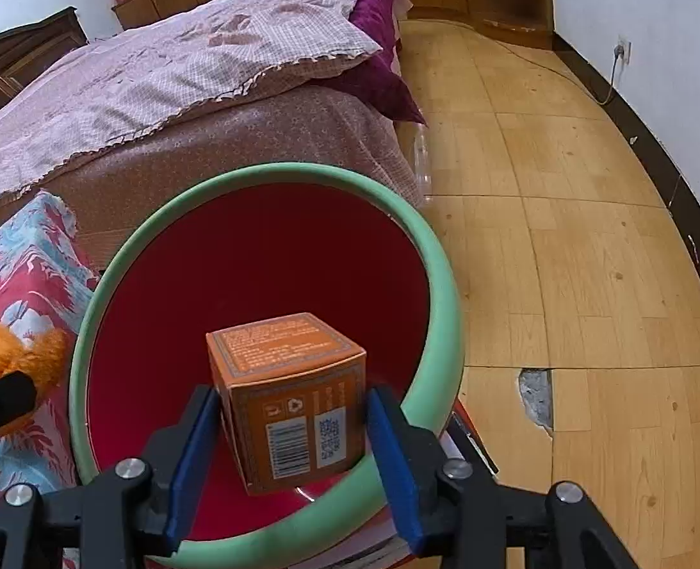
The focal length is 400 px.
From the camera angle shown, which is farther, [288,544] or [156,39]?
[156,39]

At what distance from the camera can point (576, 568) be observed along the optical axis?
0.048 m

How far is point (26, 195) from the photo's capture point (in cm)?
69.9

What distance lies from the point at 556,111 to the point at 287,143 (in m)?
1.196

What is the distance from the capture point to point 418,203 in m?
0.770

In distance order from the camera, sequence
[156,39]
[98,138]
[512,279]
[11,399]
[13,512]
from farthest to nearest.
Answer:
1. [156,39]
2. [512,279]
3. [98,138]
4. [11,399]
5. [13,512]

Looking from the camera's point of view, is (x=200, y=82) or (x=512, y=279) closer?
(x=200, y=82)

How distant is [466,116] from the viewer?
1.278 meters

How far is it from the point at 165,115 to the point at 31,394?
0.605 meters

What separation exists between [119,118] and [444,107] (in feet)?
3.697

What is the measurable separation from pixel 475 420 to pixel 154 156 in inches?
28.75

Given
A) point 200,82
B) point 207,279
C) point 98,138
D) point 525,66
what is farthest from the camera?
point 525,66

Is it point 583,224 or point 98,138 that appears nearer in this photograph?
point 98,138

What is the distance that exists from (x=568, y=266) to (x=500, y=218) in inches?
8.50

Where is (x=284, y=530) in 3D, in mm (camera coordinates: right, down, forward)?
(-20, 85, 115)

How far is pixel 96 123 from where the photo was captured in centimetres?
64.6

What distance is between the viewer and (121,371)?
24.7 cm

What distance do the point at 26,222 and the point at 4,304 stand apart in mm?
128

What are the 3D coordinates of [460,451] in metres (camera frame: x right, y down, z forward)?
(0.112, 0.160, 0.349)

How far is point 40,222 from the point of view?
0.289 metres

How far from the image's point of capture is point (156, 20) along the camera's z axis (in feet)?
7.784

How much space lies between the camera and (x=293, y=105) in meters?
0.546

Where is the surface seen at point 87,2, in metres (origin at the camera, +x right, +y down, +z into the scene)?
(-1.951, -2.295, 1.984)
